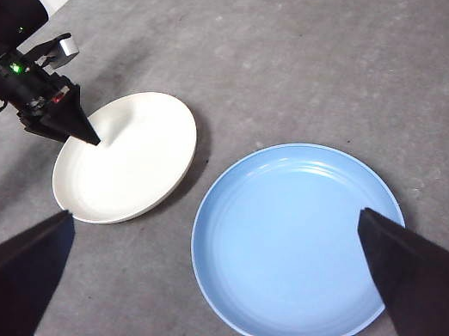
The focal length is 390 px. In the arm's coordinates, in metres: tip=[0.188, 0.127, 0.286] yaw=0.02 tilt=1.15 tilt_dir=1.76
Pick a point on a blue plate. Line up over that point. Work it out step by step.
Blue plate: pixel (295, 236)
Going straight down, the gripper lands: below the image
Error right in the image ≈ -0.010 m
Error up in the image ≈ 0.121 m
Image right, in the arm's axes = (cos(yaw), sin(yaw)) = (cos(0.02), sin(0.02)) = (1.000, 0.020)
Image up, in the arm's axes = (-sin(yaw), cos(yaw)) = (-0.020, 1.000)
Move = error right * image right + error up * image up = -0.010 * (1.000, 0.020) + 0.121 * (-0.020, 1.000) = (-0.012, 0.121) m
New position = tip + move = (0.188, 0.127) + (-0.012, 0.121) = (0.176, 0.248) m
Length of the move = sqrt((-0.012)^2 + 0.121^2) = 0.122 m
Lined up before the move (within 0.02 m)? 0.122 >= 0.02, so no
